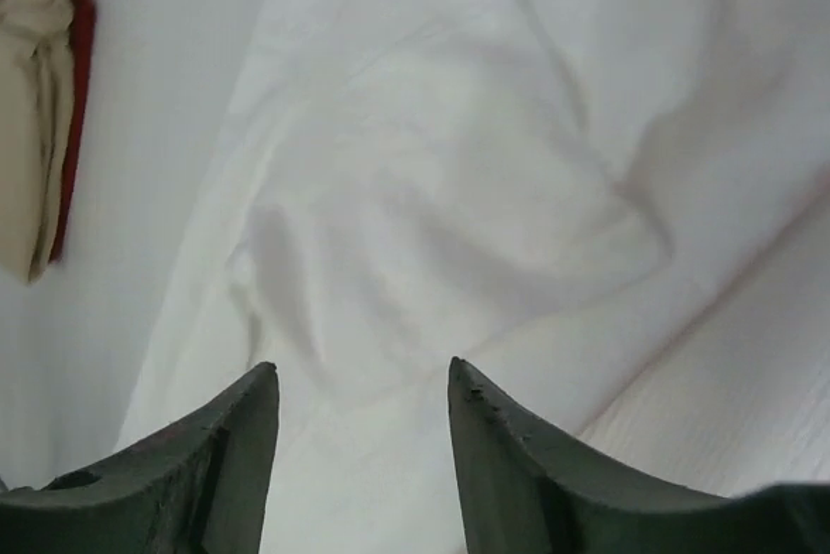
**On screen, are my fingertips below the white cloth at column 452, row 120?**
yes

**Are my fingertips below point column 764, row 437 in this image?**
no

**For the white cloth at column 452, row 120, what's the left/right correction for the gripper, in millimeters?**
39 mm right

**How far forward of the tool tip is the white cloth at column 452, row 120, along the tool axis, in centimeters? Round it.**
15 cm

